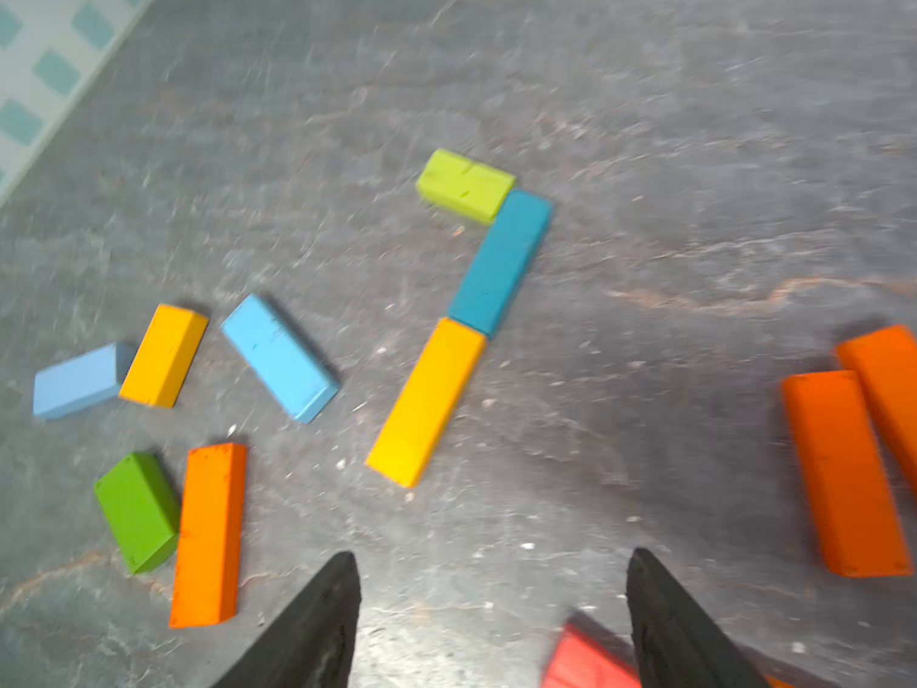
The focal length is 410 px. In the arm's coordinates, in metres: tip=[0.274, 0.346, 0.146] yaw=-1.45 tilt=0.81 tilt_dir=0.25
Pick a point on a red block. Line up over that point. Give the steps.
Red block: at (590, 682)
Spot straight below the gripper: (530, 540)
Gap right in the picture ≈ 0.026 m
Gap up in the picture ≈ -0.056 m
Picture right, in the arm's axes = (cos(yaw), sin(yaw)) = (cos(-1.45), sin(-1.45)) = (0.121, -0.993)
Picture up, in the arm's axes = (-sin(yaw), cos(yaw)) = (0.993, 0.121)
Move = gap right · picture right + gap up · picture up = 0.026 · (0.121, -0.993) + (-0.056) · (0.993, 0.121) = (-0.052, -0.033) m
Goal = tip + move = (0.274, 0.346) + (-0.052, -0.033) = (0.222, 0.313) m
Distance to move = √((-0.052)² + (-0.033)²) = 0.062 m
Lined up already (within 0.02 m)? 0.062 ≥ 0.02, so no
